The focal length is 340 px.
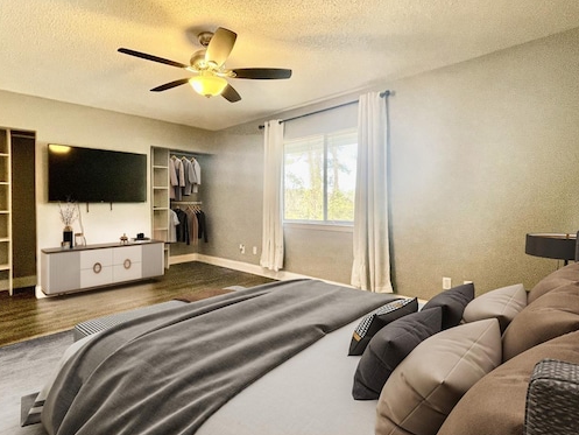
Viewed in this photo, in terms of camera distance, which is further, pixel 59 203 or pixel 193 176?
pixel 193 176

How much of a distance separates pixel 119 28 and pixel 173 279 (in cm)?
339

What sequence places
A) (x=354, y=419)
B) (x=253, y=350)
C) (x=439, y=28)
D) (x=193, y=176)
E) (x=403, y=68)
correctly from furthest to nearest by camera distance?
(x=193, y=176), (x=403, y=68), (x=439, y=28), (x=253, y=350), (x=354, y=419)

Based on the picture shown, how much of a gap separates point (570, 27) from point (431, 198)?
1.69 metres

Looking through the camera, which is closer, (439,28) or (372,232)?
(439,28)

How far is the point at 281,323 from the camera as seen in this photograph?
5.36ft

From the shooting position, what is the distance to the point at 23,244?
4459 mm

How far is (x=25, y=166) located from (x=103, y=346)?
14.3 feet

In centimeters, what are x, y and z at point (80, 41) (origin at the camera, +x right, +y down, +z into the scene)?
(-179, -150, 284)

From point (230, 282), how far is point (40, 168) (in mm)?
2900

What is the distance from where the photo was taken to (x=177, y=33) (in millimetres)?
2769

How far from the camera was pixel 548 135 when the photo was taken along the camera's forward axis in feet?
10.0

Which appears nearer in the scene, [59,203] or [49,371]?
[49,371]

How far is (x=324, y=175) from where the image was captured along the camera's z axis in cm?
469

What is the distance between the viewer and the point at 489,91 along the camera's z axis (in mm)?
3329

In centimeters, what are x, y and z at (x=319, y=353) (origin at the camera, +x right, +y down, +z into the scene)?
(12, 55, 137)

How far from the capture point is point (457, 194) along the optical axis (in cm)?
353

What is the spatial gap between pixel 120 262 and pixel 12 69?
8.13 ft

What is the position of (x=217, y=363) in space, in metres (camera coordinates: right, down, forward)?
(-0.26, 0.52, 1.20)

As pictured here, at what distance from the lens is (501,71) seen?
3265 millimetres

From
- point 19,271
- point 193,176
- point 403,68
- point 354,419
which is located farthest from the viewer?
point 193,176

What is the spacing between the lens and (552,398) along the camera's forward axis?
1.61 ft

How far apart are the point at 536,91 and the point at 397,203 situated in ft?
4.99
